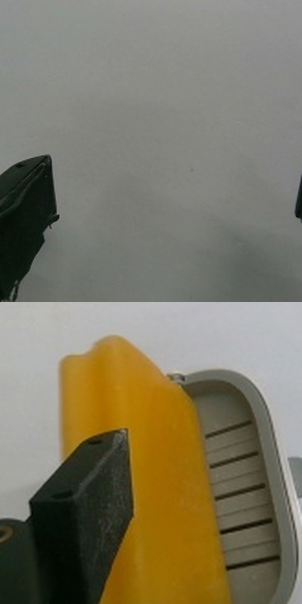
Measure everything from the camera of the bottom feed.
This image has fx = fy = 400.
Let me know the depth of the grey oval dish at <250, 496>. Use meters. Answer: About 0.188 meters.
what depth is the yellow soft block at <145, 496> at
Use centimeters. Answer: About 14.2 centimeters.
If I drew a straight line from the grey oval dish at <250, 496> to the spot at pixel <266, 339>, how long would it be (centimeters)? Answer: About 13.3 centimeters.
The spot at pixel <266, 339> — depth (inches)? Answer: About 10.6 inches.
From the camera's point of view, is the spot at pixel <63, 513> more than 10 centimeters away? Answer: Nope.
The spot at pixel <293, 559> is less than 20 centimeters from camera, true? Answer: Yep.
